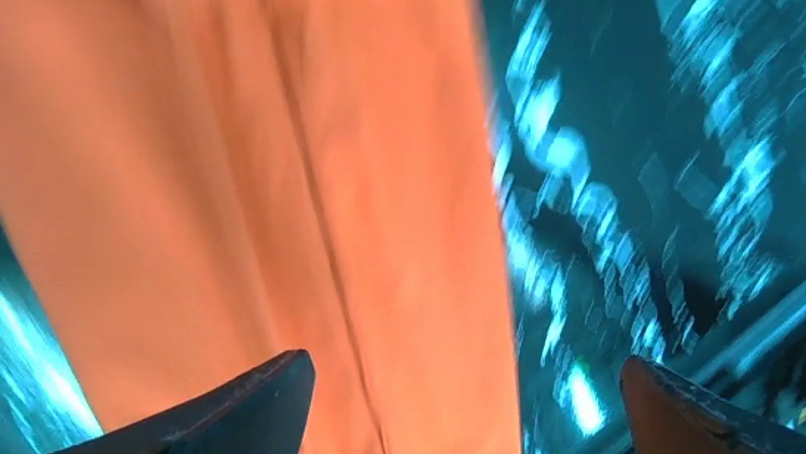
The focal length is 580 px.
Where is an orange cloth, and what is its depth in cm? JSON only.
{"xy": [246, 165], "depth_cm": 24.2}
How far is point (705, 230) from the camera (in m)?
0.390
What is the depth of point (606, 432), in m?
0.382
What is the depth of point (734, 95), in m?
0.378
